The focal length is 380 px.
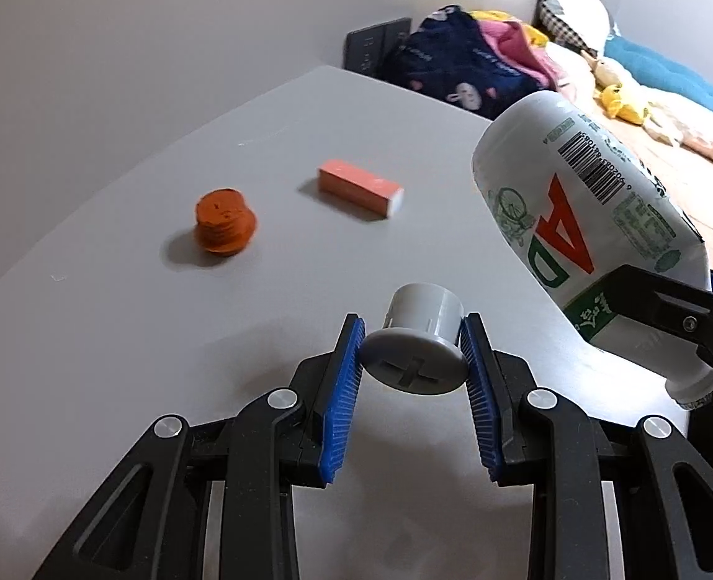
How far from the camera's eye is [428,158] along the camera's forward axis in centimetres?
32.9

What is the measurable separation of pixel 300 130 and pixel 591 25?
1.717m

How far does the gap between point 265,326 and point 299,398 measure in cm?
14.3

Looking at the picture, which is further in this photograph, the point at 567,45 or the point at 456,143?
the point at 567,45

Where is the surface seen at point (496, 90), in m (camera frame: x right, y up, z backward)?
(0.200, 0.291, -0.477)

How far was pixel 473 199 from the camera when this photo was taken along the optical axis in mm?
297

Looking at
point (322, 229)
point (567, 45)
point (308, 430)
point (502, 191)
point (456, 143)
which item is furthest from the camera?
point (567, 45)

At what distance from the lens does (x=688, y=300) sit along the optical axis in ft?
0.287

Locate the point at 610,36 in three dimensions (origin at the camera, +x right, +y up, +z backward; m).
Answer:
(1.233, 1.245, -1.269)

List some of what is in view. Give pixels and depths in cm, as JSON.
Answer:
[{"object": "gray cap", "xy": [416, 343], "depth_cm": 10.5}, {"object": "orange lid", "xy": [225, 222], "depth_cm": 22.8}, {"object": "small box", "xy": [360, 189], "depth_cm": 27.3}, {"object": "table", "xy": [103, 312], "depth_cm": 22.0}]

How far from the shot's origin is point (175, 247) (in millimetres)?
256

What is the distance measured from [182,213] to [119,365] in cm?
13.0

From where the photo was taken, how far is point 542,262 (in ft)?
0.413

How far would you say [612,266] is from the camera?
0.366ft

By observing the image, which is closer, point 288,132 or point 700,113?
point 288,132

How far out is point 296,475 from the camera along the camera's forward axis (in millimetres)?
72

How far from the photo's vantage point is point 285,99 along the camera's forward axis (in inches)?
15.40
